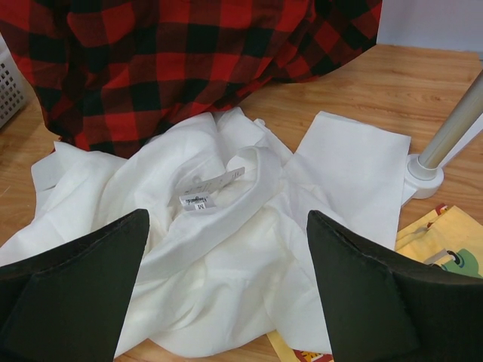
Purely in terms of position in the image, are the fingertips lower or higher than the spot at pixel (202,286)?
The fingertips are higher in the image.
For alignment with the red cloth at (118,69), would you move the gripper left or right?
The answer is left.
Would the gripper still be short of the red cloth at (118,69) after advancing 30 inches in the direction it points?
no
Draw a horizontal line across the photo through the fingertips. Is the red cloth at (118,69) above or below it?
In the photo, the red cloth at (118,69) is above the fingertips.
